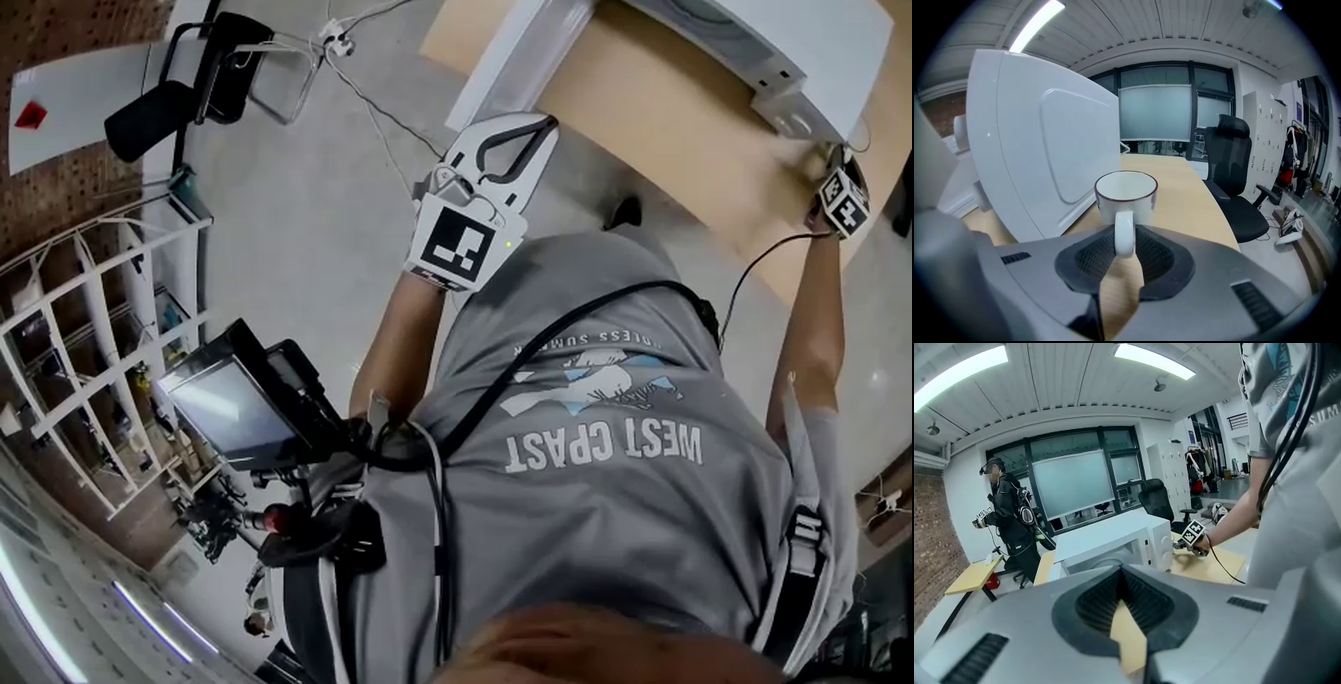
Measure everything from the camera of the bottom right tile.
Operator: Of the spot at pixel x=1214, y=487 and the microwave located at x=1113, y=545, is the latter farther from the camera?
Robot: no
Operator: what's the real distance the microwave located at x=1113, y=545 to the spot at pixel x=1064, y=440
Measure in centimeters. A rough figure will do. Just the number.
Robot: 298
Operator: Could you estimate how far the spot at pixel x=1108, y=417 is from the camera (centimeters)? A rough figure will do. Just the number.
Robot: 225
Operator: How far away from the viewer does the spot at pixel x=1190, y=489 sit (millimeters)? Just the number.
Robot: 3170
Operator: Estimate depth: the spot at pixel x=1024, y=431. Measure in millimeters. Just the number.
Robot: 1557
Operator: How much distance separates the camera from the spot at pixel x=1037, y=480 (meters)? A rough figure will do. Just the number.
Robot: 2.15
